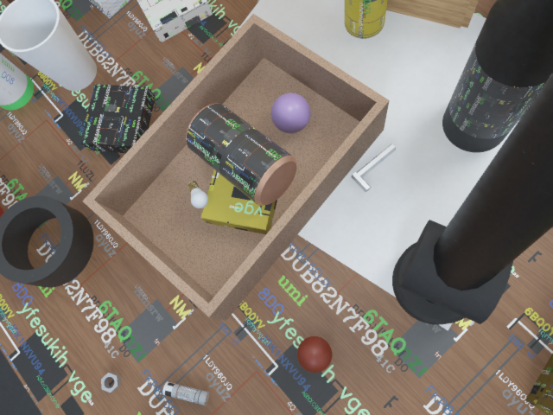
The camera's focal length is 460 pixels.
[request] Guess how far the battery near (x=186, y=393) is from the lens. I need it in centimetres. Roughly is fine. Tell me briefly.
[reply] About 51 cm from the camera.
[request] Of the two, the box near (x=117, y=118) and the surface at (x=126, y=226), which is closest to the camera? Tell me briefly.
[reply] The surface at (x=126, y=226), by the look of it.
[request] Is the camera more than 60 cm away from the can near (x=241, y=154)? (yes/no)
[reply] no
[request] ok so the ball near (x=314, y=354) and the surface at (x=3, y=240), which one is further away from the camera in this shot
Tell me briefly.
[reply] Farther: the surface at (x=3, y=240)
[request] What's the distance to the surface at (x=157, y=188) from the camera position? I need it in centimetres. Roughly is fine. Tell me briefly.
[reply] About 60 cm.
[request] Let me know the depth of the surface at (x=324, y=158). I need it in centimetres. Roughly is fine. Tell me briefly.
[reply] Looks like 58 cm.
